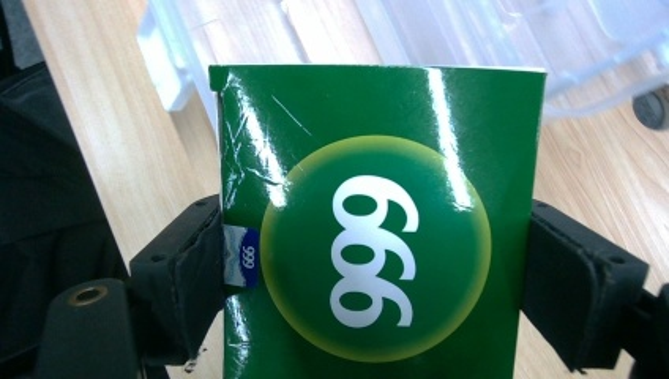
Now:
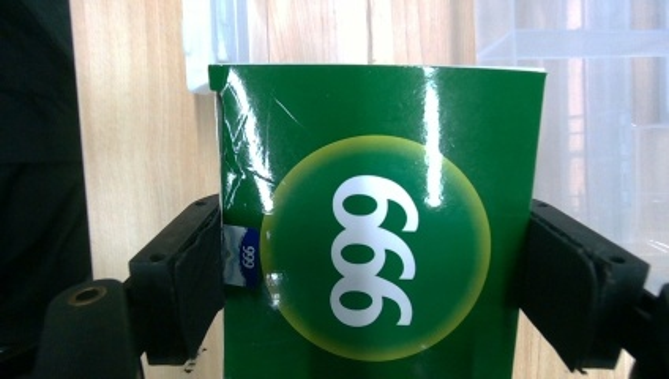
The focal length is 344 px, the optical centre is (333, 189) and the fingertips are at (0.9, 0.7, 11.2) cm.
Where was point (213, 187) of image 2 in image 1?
[213, 187]
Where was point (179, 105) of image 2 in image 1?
[159, 125]
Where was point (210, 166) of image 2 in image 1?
[208, 170]
